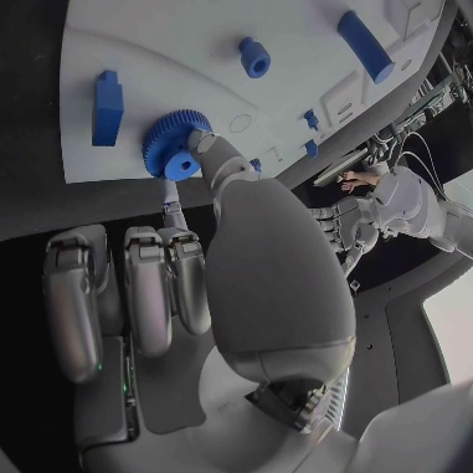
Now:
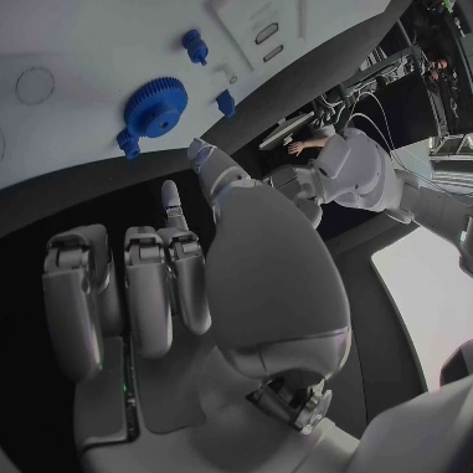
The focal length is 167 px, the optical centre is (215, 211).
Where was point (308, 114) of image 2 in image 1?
[362, 151]
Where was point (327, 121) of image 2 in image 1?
[380, 157]
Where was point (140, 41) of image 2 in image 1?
[288, 114]
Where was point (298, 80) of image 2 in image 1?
[357, 127]
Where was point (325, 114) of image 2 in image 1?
[378, 151]
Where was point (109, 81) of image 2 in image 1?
[266, 131]
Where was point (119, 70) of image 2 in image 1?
[273, 126]
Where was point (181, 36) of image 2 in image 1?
[304, 112]
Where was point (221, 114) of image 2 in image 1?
[302, 155]
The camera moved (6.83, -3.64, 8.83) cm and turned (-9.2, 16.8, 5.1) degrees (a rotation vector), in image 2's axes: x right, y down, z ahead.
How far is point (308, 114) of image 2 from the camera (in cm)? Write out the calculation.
Same point in image 1: (362, 151)
Lens distortion: too large to triangulate
Depth by eye ≈ 134.5 cm
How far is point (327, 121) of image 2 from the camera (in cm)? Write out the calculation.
Same point in image 1: (380, 157)
Lens distortion: too large to triangulate
Depth by eye ≈ 107.1 cm
